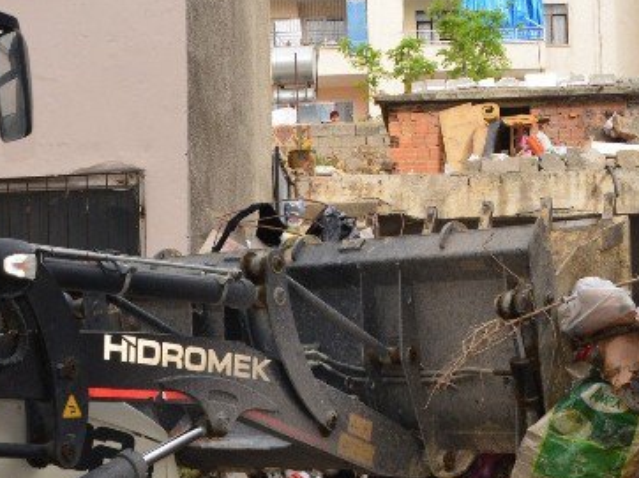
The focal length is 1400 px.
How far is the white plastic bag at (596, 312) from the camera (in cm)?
540.2
